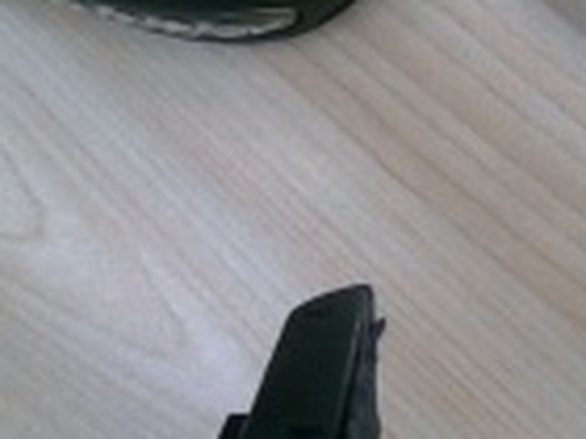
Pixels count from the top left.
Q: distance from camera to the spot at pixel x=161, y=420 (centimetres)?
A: 19.1 cm.
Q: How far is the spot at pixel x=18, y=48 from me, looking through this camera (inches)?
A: 7.3 in.
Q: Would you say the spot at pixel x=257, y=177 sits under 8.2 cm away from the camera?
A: No.
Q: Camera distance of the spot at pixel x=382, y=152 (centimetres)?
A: 18.2 cm.
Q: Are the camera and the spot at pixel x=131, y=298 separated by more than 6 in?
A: Yes.
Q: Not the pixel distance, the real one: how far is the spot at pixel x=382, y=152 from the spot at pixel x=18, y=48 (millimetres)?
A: 72 mm.
